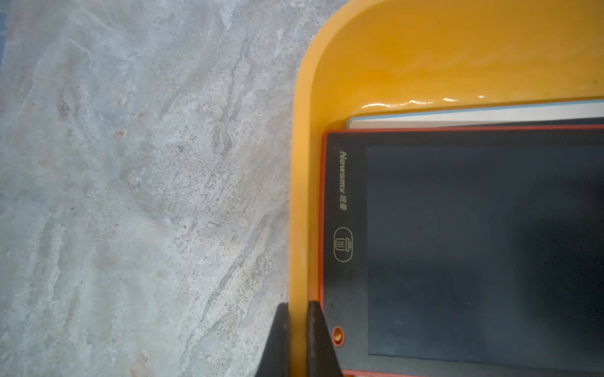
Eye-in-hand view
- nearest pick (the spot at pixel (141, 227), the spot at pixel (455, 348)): the spot at pixel (455, 348)
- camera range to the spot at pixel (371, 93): 16.2 cm
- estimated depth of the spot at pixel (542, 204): 13.3 cm
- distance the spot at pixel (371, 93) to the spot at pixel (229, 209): 14.1 cm
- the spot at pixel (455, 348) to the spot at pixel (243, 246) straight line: 15.4 cm
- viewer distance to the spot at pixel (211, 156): 17.8 cm
